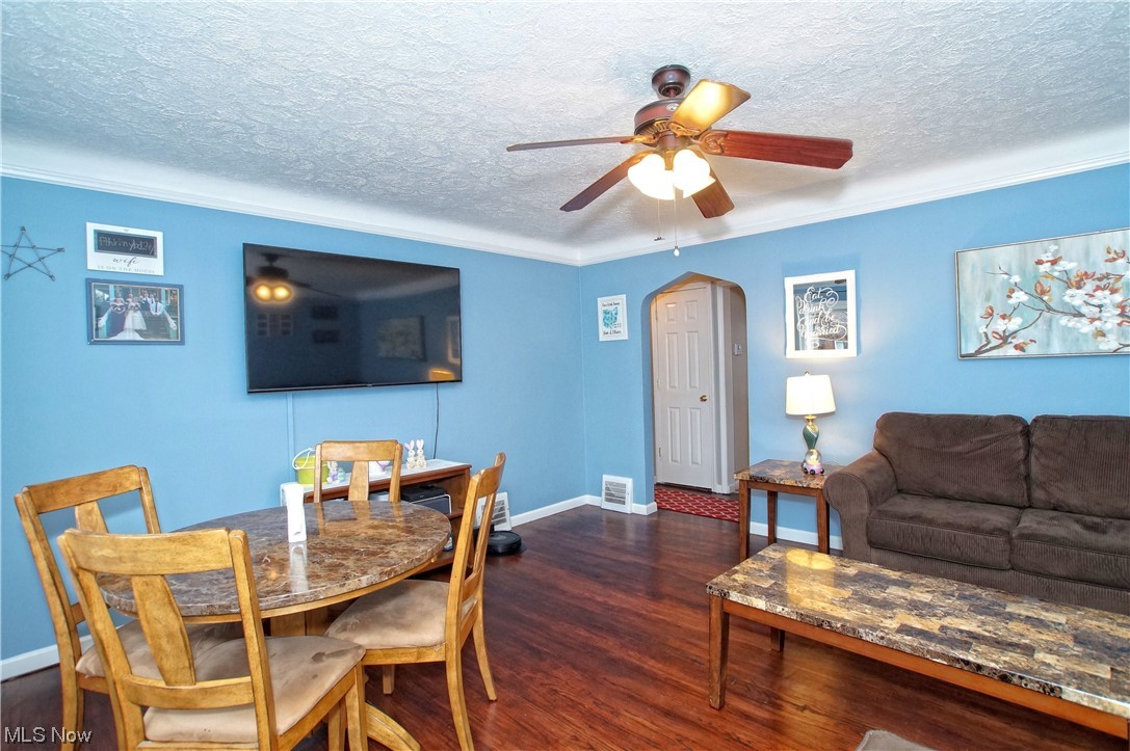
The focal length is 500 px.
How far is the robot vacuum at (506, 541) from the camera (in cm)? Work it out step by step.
Endpoints: (487, 543), (522, 543)
True size: about 25.0 cm
Apparent size = 522 - 487 = 35 px
Distance from the camera = focal length * true size / apparent size = 500 * 25.0 / 35 = 357.1 cm
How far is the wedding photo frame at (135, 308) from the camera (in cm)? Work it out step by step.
Endpoints: (89, 311), (183, 312)
True size: about 46.1 cm
Apparent size = sqrt((183 - 89)^2 + (312 - 311)^2) = 94 px
Distance from the camera = focal length * true size / apparent size = 500 * 46.1 / 94 = 245.2 cm
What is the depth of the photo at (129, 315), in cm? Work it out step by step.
Endpoints: (89, 311), (182, 312)
True size: about 45.9 cm
Apparent size = sqrt((182 - 89)^2 + (312 - 311)^2) = 93 px
Distance from the camera = focal length * true size / apparent size = 500 * 45.9 / 93 = 246.8 cm
